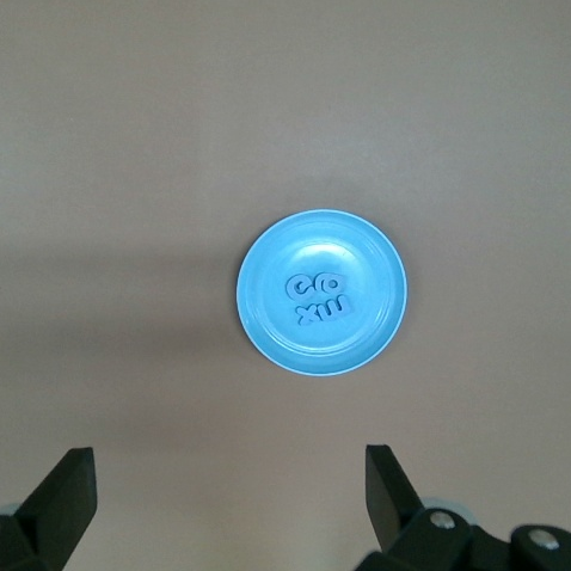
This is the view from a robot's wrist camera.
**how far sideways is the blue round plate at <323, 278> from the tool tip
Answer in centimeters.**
8.9 cm right

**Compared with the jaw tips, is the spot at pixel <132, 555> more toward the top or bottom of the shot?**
bottom

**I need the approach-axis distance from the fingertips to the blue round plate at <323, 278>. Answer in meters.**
0.392 m

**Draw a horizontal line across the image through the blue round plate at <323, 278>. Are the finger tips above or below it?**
below

